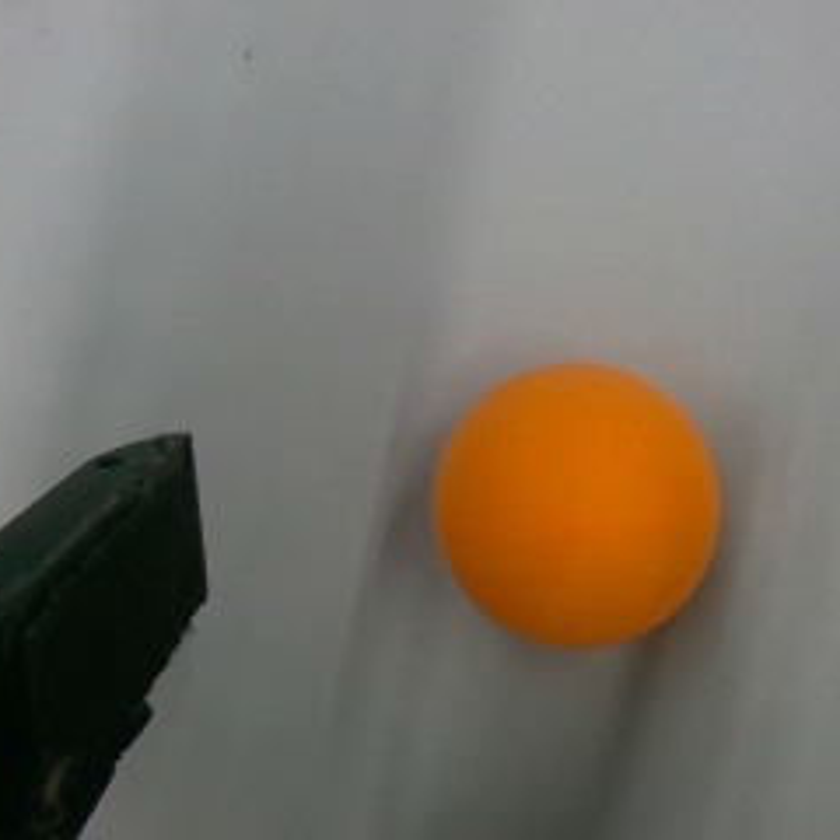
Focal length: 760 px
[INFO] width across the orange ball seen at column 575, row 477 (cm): 4
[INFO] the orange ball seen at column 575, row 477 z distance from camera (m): 0.10
